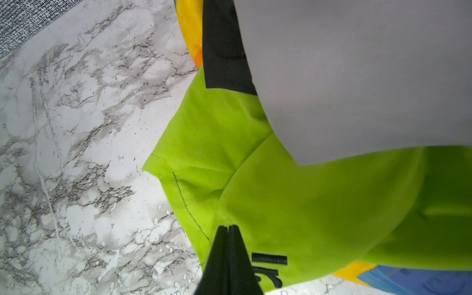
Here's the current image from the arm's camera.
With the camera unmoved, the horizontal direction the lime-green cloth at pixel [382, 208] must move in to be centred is left.
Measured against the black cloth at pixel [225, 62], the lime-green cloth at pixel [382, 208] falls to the right in the image.
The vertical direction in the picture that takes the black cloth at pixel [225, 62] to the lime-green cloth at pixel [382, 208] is down.
